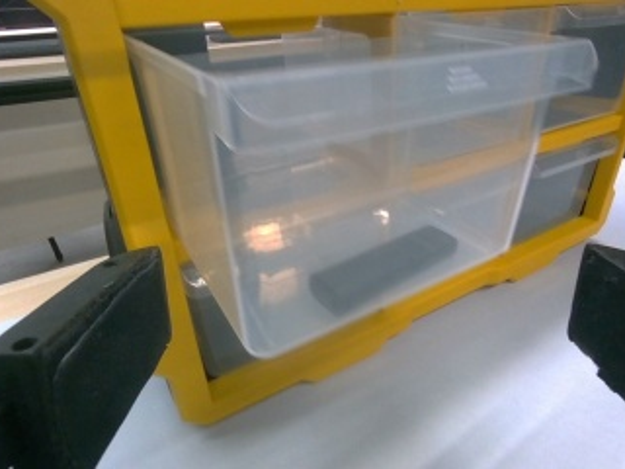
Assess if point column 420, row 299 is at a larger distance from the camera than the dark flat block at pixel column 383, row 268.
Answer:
Yes.
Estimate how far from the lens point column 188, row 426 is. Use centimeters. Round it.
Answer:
24 cm.
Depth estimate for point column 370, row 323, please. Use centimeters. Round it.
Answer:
27 cm.
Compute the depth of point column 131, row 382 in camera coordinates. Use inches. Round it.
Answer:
3 in.
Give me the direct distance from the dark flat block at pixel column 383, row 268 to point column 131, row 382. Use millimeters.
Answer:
91 mm.
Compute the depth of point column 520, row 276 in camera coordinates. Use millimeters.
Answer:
342 mm.
